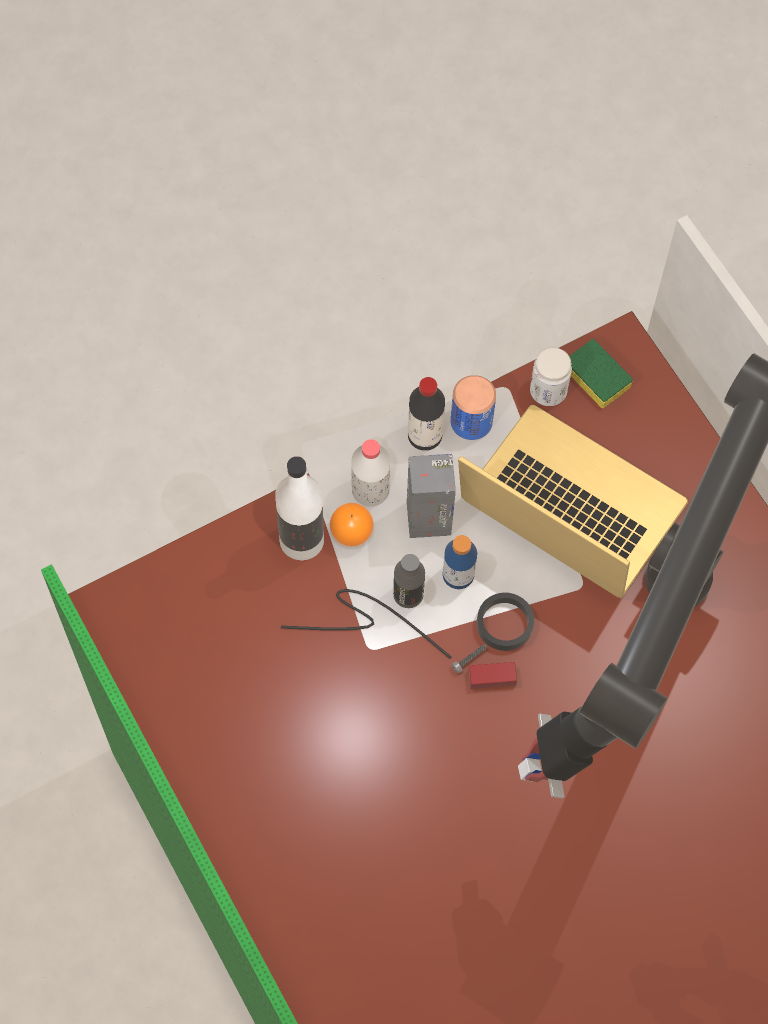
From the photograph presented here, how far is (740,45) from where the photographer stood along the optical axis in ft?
16.257

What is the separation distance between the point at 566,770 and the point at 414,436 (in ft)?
2.609

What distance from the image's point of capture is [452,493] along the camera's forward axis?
128.46 inches

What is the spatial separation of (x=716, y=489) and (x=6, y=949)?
1936mm

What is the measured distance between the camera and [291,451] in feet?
14.754

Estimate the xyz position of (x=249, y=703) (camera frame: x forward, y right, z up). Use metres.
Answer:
(3.301, -0.221, -0.315)

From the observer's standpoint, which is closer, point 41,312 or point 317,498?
point 317,498

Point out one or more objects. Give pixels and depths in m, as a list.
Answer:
- jar [551,376]: 3.429 m

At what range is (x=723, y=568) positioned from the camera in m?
3.405

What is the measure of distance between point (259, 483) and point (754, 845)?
1638 millimetres

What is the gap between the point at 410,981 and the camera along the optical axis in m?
3.121

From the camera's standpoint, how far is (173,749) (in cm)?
326.8

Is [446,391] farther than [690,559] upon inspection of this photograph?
Yes

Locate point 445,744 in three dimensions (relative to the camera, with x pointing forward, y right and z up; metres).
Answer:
(3.276, 0.100, -0.380)

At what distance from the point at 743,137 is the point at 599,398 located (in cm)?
159.3

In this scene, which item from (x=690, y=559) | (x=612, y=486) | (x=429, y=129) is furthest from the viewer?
(x=429, y=129)

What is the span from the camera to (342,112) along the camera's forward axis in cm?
486.4

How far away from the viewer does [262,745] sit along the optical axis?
3.272m
